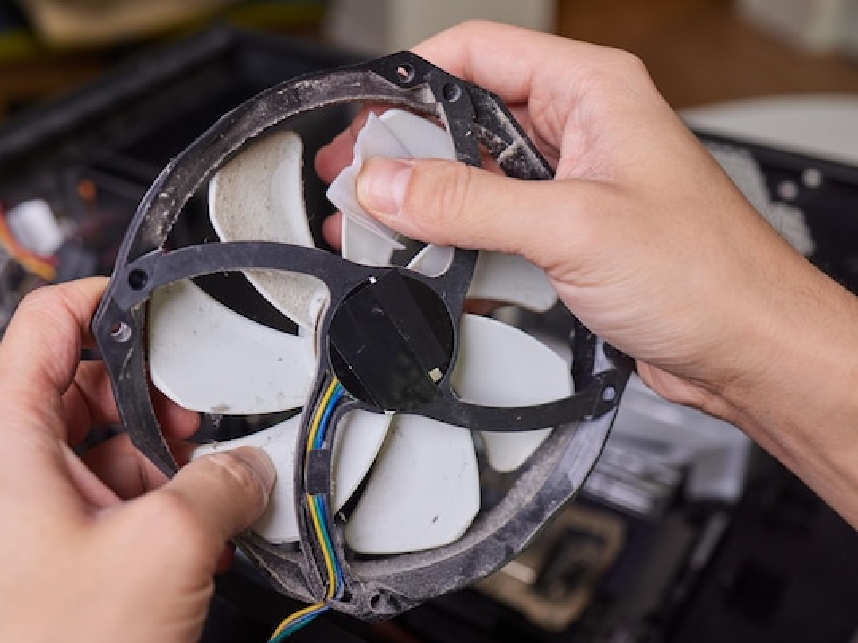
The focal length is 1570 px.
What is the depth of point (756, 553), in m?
0.547
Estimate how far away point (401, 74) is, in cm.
41.8
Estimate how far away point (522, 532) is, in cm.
43.8
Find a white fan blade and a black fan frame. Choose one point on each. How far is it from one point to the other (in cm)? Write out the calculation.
White fan blade: at (269, 217), depth ≈ 42.5 cm
Black fan frame: at (341, 282), depth ≈ 41.1 cm
Difference in the image plane ≈ 2.7 cm
Depth difference = 42.5 - 41.1 = 1.4 cm
Total distance = sqrt(difference in the image plane^2 + depth difference^2) = sqrt(2.7^2 + 1.4^2) = 3.0 cm
